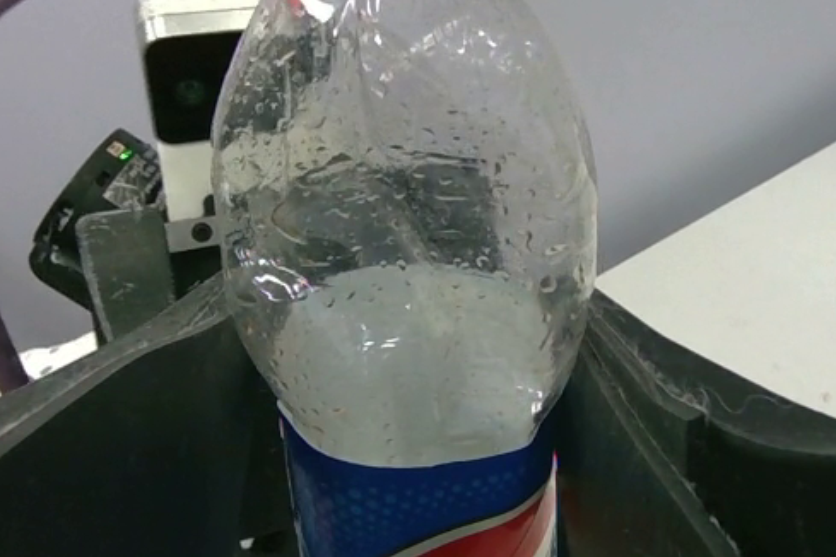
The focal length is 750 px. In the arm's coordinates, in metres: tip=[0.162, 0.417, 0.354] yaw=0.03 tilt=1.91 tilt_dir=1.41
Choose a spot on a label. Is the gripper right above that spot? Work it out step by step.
Label: pixel (421, 539)
Going straight down, the gripper lands: below the image
Offset right in the image ≈ 0.000 m
Offset up in the image ≈ -0.054 m (as if seen from straight overhead; perspective puts the point's pixel above the landing spot)
Image right, in the arm's axes = (cos(yaw), sin(yaw)) = (cos(0.03), sin(0.03)) = (1.000, 0.030)
Image up, in the arm's axes = (-sin(yaw), cos(yaw)) = (-0.030, 1.000)
Move = offset right × image right + offset up × image up = 0.000 × (1.000, 0.030) + (-0.054) × (-0.030, 1.000) = (0.002, -0.054) m
Target = tip + move = (0.162, 0.417) + (0.002, -0.054) = (0.164, 0.363) m
Length of the move = √(0.002² + (-0.054)²) = 0.054 m
Lined up (within 0.02 m)? 0.054 ≥ 0.02, so no
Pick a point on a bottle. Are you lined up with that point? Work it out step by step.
Bottle: pixel (406, 164)
Going straight down, the gripper lands: below the image
Offset right in the image ≈ 0.025 m
Offset up in the image ≈ -0.043 m (as if seen from straight overhead; perspective puts the point's pixel above the landing spot)
Image right, in the arm's axes = (cos(yaw), sin(yaw)) = (cos(0.03), sin(0.03)) = (1.000, 0.030)
Image up, in the arm's axes = (-sin(yaw), cos(yaw)) = (-0.030, 1.000)
Move = offset right × image right + offset up × image up = 0.025 × (1.000, 0.030) + (-0.043) × (-0.030, 1.000) = (0.026, -0.042) m
Target = tip + move = (0.162, 0.417) + (0.026, -0.042) = (0.188, 0.375) m
Length of the move = √(0.026² + (-0.042)²) = 0.049 m
Lined up (within 0.02 m)? 0.049 ≥ 0.02, so no
